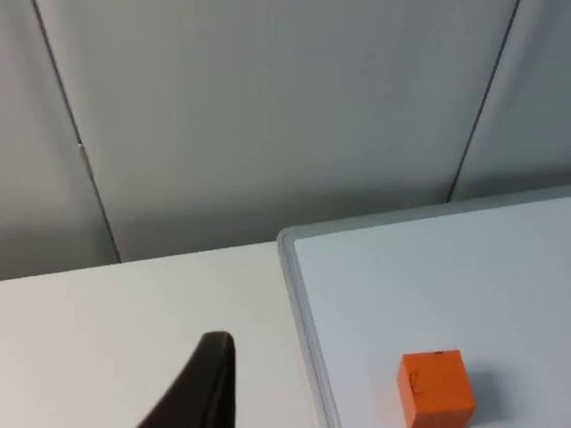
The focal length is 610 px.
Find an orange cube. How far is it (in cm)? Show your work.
Pixel: (435, 392)
Endpoints: (399, 393), (470, 388)
Size in pixels = sqrt((470 - 399)**2 + (393 - 388)**2) = 71 px
Real size ~ 6.1 cm
Depth = focal length * real size / size in pixels = 610 * 6.1 / 71 = 52.4 cm
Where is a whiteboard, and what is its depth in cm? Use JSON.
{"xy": [482, 282], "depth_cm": 62.2}
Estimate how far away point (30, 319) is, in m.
0.61
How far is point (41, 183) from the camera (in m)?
0.62
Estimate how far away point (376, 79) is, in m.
0.58
